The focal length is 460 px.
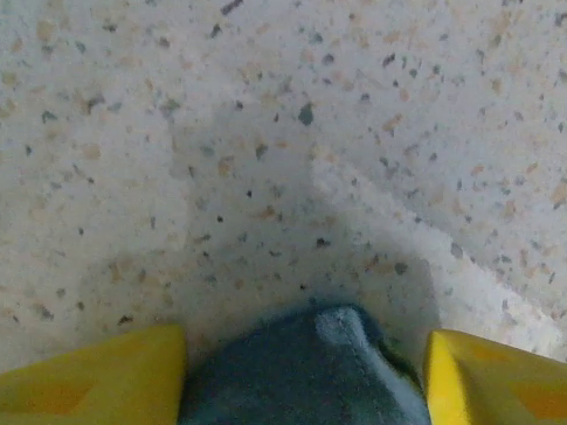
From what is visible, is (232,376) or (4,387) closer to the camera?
(4,387)

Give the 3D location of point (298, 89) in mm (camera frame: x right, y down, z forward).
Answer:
(3, -25, 92)

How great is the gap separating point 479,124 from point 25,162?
0.094 m

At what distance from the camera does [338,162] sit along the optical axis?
0.311 feet

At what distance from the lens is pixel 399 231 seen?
0.098 metres

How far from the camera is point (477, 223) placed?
0.099 m

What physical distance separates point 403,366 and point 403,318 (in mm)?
10

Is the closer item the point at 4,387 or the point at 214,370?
the point at 4,387

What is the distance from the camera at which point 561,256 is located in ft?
0.334

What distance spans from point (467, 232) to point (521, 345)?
0.030 meters

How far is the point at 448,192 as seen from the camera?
3.85 inches

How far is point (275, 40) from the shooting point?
0.091 metres

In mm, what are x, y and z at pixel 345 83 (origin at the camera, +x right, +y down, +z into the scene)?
(13, -27, 93)

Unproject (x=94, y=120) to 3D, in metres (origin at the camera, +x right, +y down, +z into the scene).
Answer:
(-0.037, -0.018, 0.090)

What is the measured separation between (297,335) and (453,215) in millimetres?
42

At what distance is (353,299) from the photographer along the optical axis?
99 millimetres

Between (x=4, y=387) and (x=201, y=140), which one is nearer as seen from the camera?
(x=4, y=387)

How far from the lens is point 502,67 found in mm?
95

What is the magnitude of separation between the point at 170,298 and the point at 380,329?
45 mm

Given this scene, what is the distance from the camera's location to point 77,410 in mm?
63
